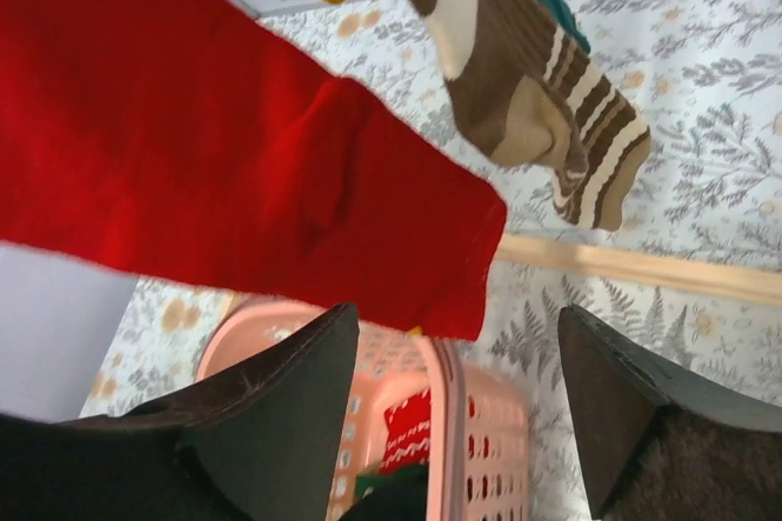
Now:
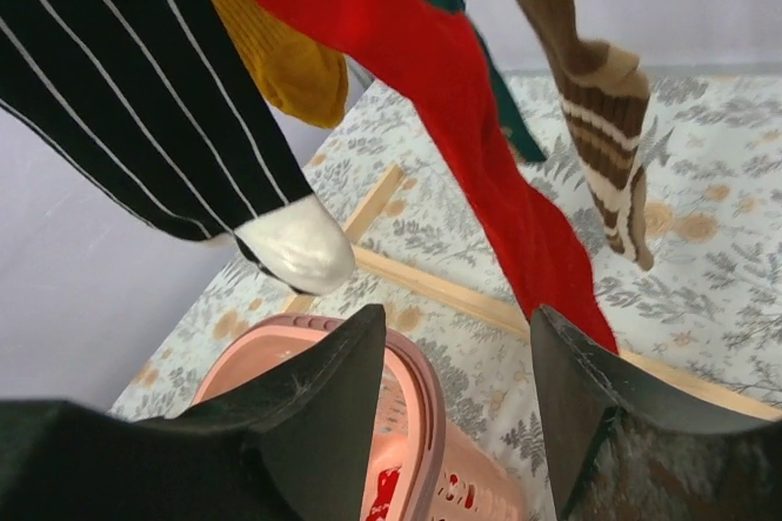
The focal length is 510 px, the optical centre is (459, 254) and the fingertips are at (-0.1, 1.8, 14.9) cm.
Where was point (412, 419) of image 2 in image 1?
[427, 359]
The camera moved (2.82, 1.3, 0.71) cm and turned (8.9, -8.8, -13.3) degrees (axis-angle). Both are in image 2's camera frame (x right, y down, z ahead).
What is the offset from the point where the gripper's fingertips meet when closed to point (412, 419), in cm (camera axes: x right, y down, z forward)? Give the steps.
In image 1: (427, 359)
Lens distortion: small
With the camera's turn undone = (427, 359) rotated by (-8.9, 8.8, 13.3) degrees = (471, 443)
Disparity in x = 471 - 412 = 59 px
Pixels from centre = 471 - 459 = 12 px
Depth = (focal length × move right - pixels from centre × move ahead) / disparity = (510 × 2.82 - 12 × 0.71) / 59 = (1438.2 - 8.52) / 59 = 1429.68 / 59 = 24.2 cm
Right of the camera = (x - centre x) × depth / focal length = (412 - 459) × 24.2 / 510 = -2.2 cm
Down from the camera = (y - centre y) × depth / focal length = (419 - 254) × 24.2 / 510 = 7.8 cm
Offset = (right, down, depth) - fingertips = (-2.2, 7.8, 24.2) - (-0.1, 1.8, 14.9) = (-2.1, 6.0, 9.3) cm
Would closing now pinch that exact spot? no
